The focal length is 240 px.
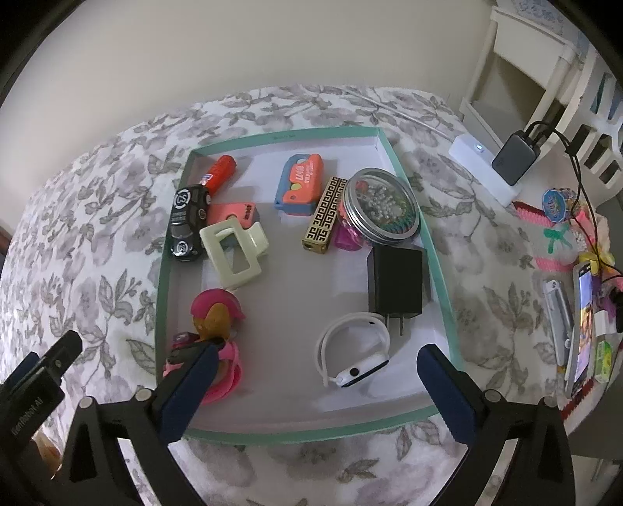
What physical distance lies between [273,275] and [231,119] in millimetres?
279

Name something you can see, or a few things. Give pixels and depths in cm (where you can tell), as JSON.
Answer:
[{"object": "bead jar", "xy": [380, 206], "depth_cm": 18.6}, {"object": "white smartwatch", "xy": [352, 356], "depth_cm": 17.8}, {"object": "black toy car", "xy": [186, 222], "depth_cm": 17.8}, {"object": "nail clipper", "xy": [559, 311]}, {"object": "pink dog toy", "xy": [214, 315], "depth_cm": 15.0}, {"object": "phone", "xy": [582, 327]}]

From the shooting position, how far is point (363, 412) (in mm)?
162

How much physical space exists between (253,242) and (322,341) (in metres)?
0.092

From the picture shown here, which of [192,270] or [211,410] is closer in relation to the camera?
[211,410]

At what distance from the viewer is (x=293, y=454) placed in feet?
0.489

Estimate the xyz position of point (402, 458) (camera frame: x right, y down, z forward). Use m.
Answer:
(0.071, 0.152, 0.145)

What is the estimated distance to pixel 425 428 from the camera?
15.4cm

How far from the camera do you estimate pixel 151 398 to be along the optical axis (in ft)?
0.198

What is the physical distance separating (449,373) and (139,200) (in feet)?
1.183

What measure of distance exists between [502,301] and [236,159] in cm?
34.3

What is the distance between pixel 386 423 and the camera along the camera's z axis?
0.454 ft

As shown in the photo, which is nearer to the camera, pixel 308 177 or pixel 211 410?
pixel 211 410

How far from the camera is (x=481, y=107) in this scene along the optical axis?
0.362m

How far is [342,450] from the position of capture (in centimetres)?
15.0

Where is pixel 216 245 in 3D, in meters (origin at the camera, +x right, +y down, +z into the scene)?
(-0.075, -0.021, 0.170)

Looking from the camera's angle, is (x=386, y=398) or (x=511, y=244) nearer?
(x=386, y=398)

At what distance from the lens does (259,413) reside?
0.531 ft
